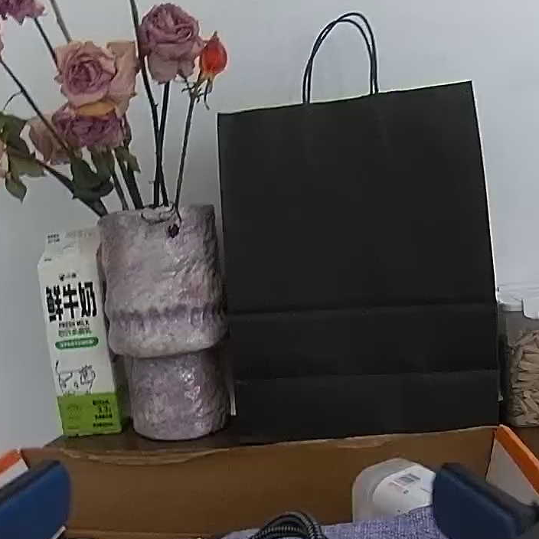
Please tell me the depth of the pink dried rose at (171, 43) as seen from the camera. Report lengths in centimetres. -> 44.9 centimetres
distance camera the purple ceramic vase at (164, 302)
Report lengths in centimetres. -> 55.6 centimetres
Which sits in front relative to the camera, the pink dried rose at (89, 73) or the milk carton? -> The pink dried rose
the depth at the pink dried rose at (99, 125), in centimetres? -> 46.9 centimetres
